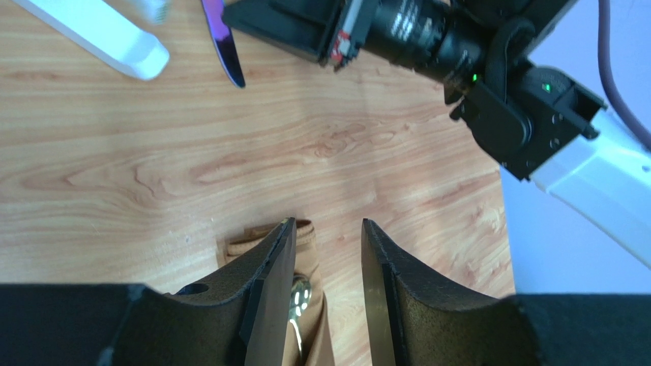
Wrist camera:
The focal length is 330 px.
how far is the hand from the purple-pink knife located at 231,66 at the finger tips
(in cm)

20.7 centimeters

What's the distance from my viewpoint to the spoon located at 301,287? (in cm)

30.3 centimeters

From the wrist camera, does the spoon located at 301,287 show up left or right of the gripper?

Left

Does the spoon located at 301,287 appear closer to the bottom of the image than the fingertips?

Yes

